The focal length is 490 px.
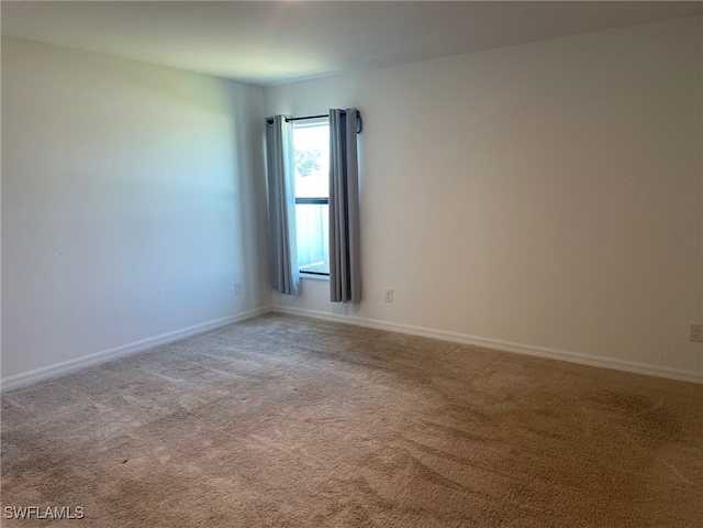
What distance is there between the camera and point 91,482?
2.28 metres

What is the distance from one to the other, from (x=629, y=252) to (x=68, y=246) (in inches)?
158

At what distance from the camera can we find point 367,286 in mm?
4695

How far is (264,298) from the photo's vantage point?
5.36m

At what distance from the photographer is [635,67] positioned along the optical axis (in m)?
3.25

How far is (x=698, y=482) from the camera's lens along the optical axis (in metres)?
2.19

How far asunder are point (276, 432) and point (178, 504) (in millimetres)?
684

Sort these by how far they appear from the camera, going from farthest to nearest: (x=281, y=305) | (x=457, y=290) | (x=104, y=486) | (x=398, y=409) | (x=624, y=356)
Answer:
1. (x=281, y=305)
2. (x=457, y=290)
3. (x=624, y=356)
4. (x=398, y=409)
5. (x=104, y=486)

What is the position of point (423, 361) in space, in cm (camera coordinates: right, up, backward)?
(55, -74, -376)

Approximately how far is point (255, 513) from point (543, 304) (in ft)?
8.68

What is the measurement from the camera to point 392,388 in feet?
10.7

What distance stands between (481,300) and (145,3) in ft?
10.2

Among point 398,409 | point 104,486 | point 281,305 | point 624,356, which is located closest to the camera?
point 104,486

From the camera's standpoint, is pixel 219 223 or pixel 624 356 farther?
pixel 219 223

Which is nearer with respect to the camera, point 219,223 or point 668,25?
point 668,25

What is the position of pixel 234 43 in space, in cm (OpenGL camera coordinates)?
(-82, 155, -347)

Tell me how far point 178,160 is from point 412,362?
8.74 feet

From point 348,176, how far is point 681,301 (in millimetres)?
2736

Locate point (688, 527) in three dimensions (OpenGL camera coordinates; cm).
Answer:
(130, -102, -191)

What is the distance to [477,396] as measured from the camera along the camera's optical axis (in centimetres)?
311

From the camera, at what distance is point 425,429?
2701mm

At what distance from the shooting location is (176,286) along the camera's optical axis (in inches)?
174

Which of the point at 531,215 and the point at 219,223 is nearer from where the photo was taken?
the point at 531,215
